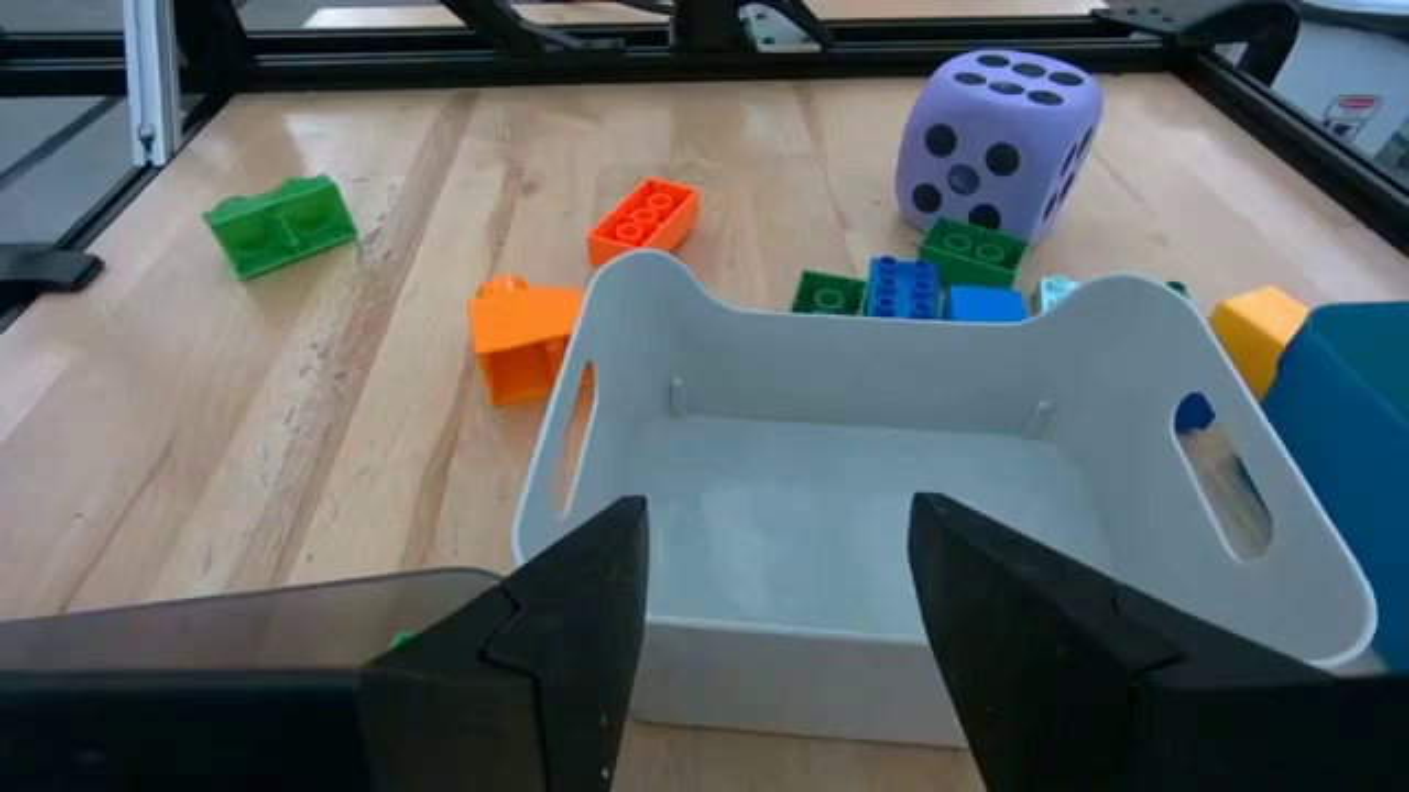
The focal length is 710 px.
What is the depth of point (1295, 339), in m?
0.246
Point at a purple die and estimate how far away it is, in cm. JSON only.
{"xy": [1005, 117], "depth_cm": 33.2}
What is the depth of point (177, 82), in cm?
46.8
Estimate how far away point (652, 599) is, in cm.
24.0
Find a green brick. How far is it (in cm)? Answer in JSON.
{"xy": [280, 223], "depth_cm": 36.4}
